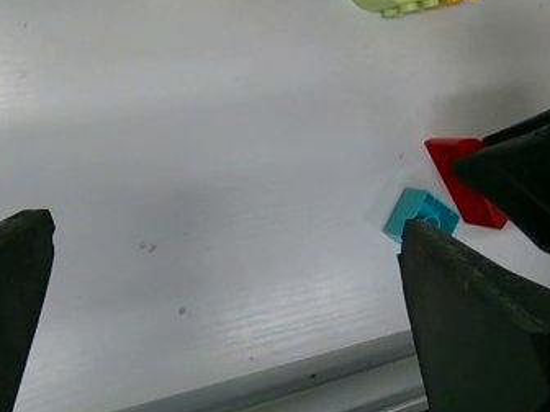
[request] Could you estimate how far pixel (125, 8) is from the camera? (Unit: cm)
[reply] 31.8 cm
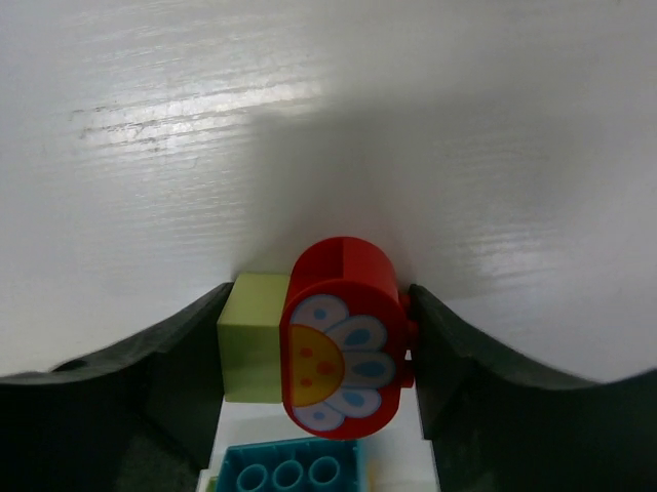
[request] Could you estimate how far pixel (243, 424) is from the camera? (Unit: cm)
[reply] 17.6 cm
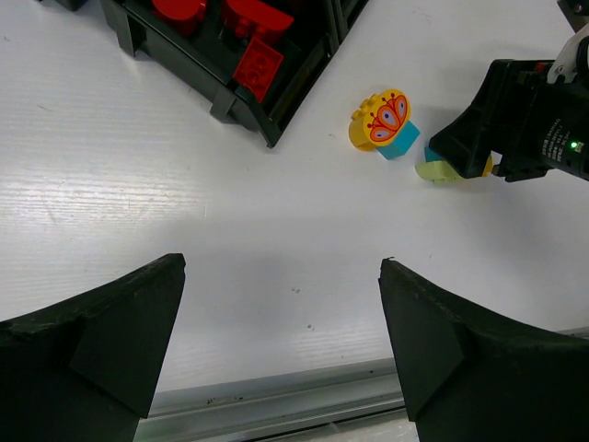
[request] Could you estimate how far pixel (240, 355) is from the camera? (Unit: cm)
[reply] 34.2 cm
